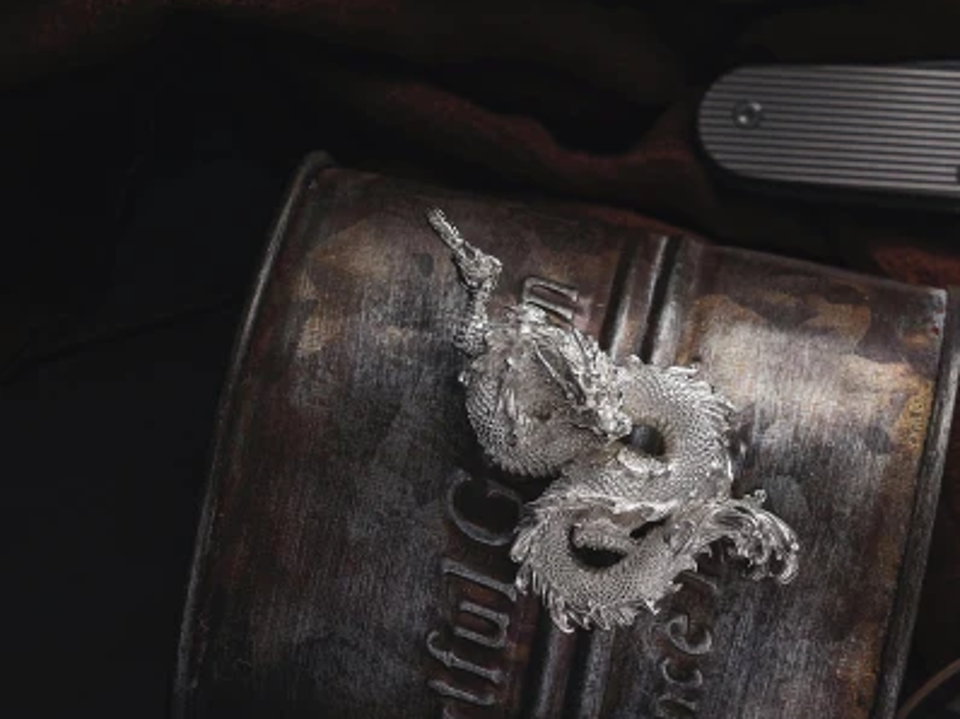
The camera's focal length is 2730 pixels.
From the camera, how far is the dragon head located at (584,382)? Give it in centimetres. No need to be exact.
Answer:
About 33 cm
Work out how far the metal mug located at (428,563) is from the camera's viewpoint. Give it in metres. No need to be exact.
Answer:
About 0.33 m
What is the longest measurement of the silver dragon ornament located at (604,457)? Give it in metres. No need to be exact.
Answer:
About 0.06 m
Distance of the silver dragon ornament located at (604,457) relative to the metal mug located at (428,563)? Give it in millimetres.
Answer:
About 25 mm
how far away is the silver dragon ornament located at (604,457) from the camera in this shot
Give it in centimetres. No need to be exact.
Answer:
About 33 cm
